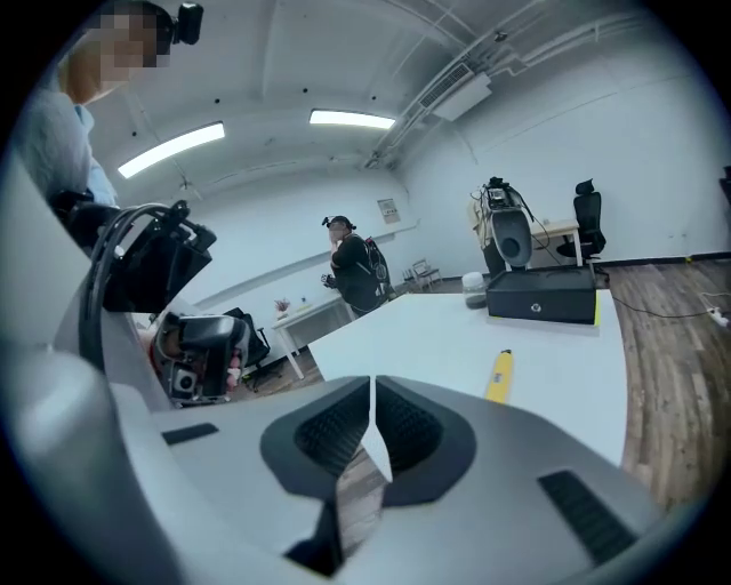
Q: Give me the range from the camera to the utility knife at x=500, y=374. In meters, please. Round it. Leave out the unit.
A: 0.2
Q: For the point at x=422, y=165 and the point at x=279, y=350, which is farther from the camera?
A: point at x=422, y=165
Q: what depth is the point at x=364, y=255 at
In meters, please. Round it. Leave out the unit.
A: 1.5
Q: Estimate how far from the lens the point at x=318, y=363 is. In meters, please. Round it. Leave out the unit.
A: 0.5
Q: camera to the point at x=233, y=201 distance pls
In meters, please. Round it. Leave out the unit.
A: 2.2
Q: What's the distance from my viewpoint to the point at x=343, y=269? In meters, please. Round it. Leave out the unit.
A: 1.5
